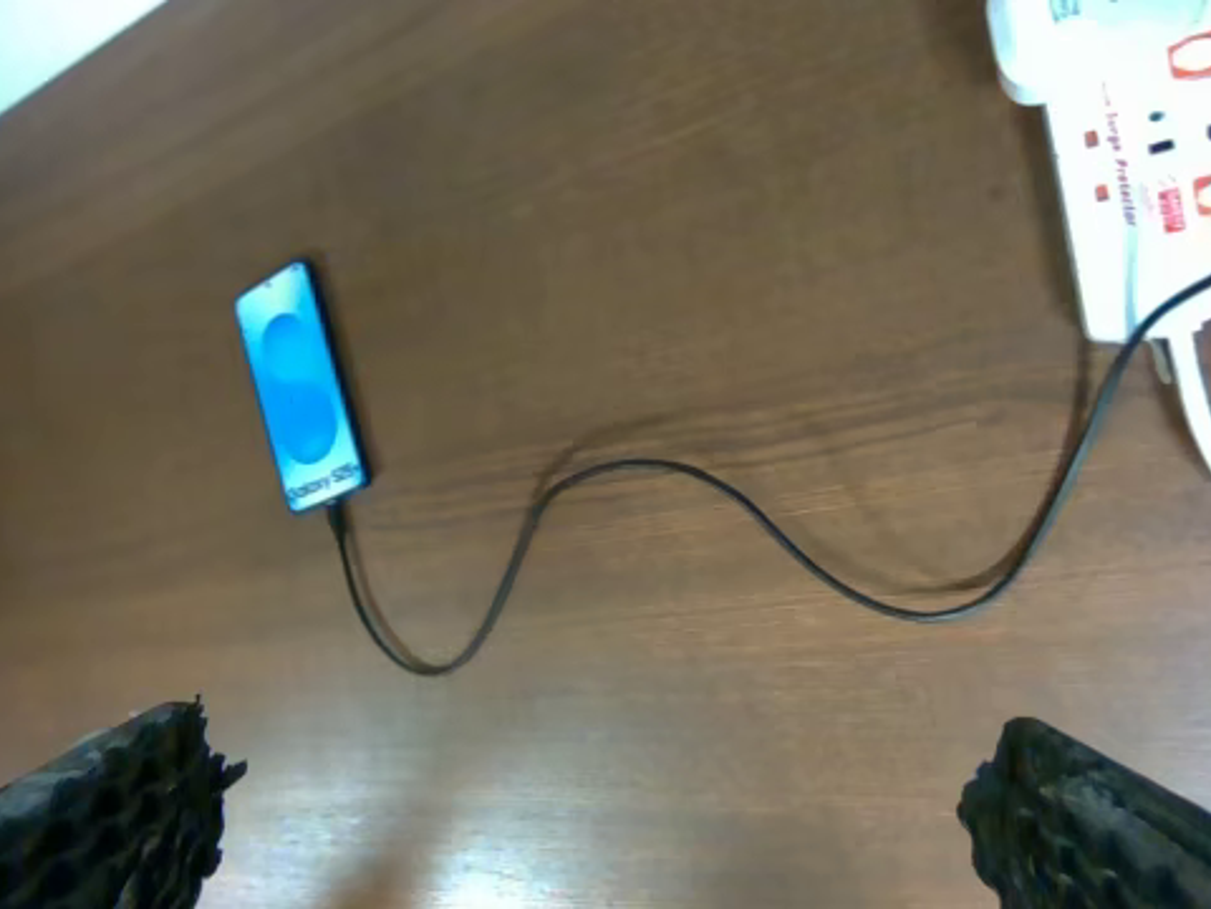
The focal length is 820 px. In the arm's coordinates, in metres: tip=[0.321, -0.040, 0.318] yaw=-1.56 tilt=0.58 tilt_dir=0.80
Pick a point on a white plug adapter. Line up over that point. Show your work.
White plug adapter: at (1126, 64)
Going straight down, the gripper lands at: (900, 509)
Error right in the image ≈ 0.086 m
Error up in the image ≈ 0.183 m
Image right, in the arm's axes = (cos(yaw), sin(yaw)) = (cos(-1.56), sin(-1.56)) = (0.011, -1.000)
Image up, in the arm's axes = (-sin(yaw), cos(yaw)) = (1.000, 0.011)
Move = error right * image right + error up * image up = 0.086 * (0.011, -1.000) + 0.183 * (1.000, 0.011) = (0.184, -0.084) m
New position = tip + move = (0.321, -0.040) + (0.184, -0.084) = (0.505, -0.124) m
Distance to move = sqrt(0.184^2 + (-0.084)^2) = 0.202 m
Lined up before moving (within 0.02 m)? 0.202 >= 0.02, so no
